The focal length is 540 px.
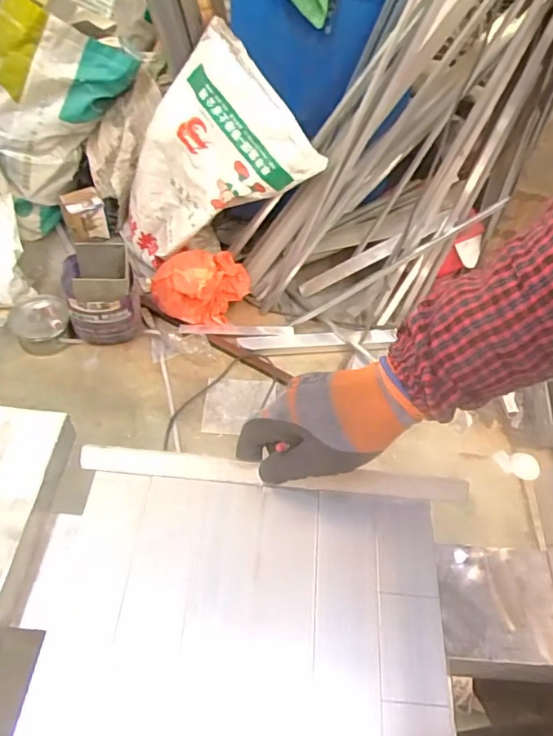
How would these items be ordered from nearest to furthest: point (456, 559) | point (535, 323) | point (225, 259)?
point (535, 323), point (456, 559), point (225, 259)

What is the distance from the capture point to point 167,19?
1.495 m

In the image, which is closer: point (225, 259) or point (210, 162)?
point (210, 162)

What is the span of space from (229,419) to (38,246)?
87.9 centimetres

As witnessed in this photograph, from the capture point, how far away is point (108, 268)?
1.499 m

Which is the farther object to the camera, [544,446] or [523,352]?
[544,446]

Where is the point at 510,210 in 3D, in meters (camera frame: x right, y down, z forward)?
(0.624, -0.420, 1.430)

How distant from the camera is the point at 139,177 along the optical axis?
1.547 meters

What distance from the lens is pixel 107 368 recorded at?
4.915 feet

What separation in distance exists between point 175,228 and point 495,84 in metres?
0.916

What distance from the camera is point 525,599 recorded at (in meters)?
0.484

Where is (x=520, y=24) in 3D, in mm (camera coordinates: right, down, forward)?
(568, -798, 1254)

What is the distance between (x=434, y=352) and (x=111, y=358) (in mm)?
1257

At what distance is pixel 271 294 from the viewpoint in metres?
1.665

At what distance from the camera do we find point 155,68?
1613mm

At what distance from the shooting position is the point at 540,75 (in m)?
1.333

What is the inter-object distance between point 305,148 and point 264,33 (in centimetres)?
28.5

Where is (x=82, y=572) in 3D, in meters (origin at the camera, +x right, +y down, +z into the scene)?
(-0.169, 0.179, 0.467)

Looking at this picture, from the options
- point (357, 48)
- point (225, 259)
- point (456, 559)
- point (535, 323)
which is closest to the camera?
point (535, 323)

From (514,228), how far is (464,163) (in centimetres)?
22.4

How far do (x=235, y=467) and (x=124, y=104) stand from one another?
1469 mm

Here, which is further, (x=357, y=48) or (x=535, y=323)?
(x=357, y=48)

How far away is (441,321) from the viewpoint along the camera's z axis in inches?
15.74
